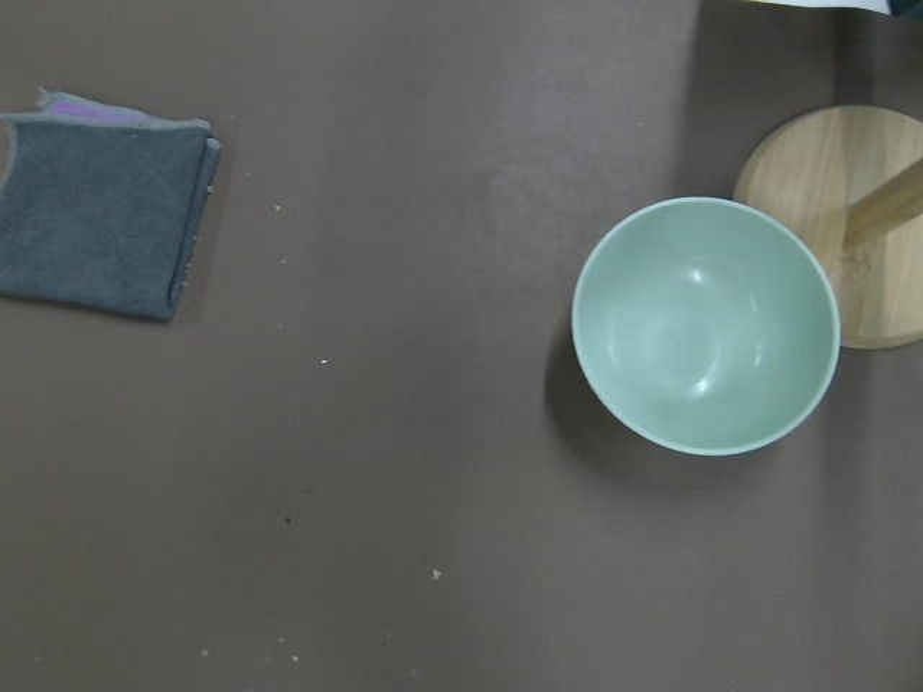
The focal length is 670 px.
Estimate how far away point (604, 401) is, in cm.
33.1
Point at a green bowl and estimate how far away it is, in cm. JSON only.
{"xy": [707, 320], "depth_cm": 38.5}
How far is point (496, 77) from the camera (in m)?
0.429
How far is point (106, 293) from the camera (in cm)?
40.0
